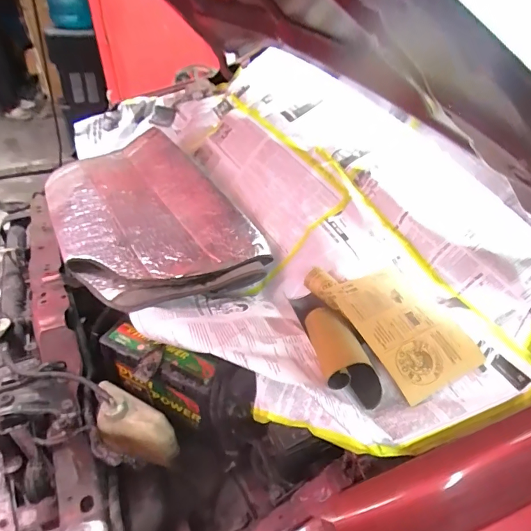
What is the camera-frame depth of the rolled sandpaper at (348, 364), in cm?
60.7
